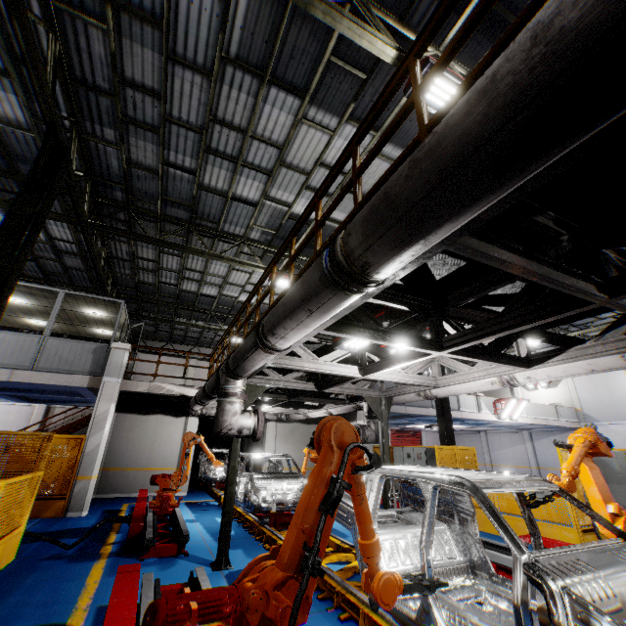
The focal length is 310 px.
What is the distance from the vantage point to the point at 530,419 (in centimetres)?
2019

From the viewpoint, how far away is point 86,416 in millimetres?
17969

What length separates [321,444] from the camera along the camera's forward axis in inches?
103

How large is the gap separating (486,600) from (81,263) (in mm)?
16652

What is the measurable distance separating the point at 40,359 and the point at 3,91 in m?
7.77

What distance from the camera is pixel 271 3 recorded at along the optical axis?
5457mm

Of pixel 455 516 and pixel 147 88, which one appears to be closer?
pixel 455 516

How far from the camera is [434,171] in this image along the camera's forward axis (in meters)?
1.53

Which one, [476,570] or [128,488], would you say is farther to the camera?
[128,488]

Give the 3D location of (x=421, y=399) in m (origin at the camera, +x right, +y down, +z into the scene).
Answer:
(2.67, 2.14, 7.73)

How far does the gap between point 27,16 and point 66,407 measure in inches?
836

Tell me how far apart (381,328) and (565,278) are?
202cm

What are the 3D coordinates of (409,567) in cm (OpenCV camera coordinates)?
(128, 338, 416)

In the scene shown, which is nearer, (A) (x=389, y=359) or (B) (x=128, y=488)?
(A) (x=389, y=359)

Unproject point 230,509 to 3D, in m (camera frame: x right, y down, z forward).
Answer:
(-1.62, 3.84, 6.12)

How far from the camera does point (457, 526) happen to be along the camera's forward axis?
473cm

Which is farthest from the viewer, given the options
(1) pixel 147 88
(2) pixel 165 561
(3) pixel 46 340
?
(3) pixel 46 340

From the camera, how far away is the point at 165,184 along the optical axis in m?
9.33

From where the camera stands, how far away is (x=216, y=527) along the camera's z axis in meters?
8.59

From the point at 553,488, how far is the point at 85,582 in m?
6.94

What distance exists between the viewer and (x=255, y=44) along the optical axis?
6.02 metres

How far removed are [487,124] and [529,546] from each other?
33.3ft

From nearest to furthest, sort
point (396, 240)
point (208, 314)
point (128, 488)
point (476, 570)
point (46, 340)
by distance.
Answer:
point (396, 240), point (476, 570), point (46, 340), point (128, 488), point (208, 314)
